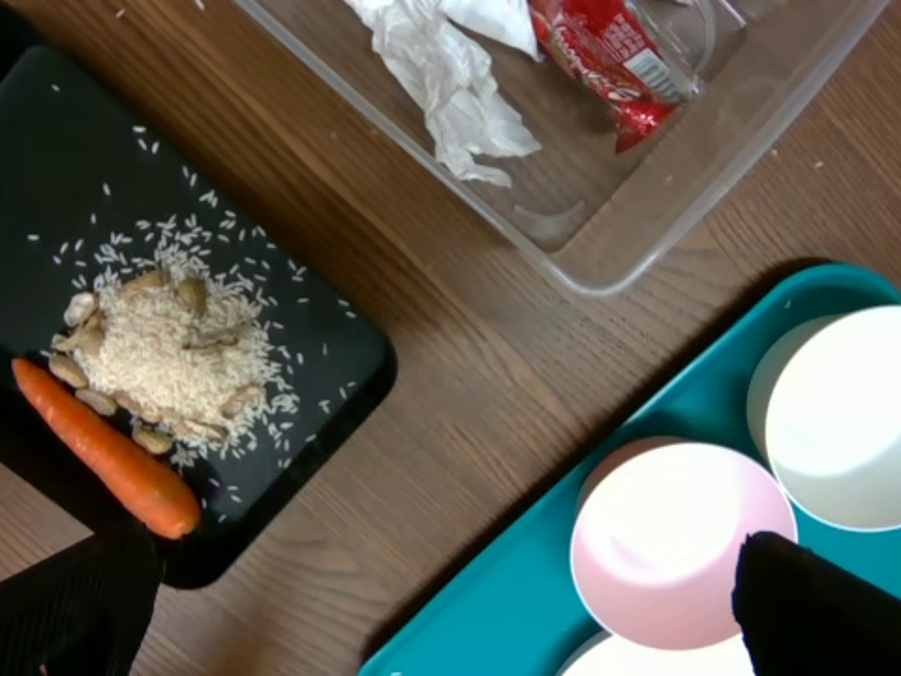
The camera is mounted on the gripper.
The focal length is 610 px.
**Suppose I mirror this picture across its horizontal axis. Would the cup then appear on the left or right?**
Right

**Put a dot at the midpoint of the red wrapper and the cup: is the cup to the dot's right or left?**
Right

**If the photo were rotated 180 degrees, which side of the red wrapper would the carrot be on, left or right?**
Right

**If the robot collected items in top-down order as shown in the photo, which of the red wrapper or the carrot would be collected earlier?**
The red wrapper

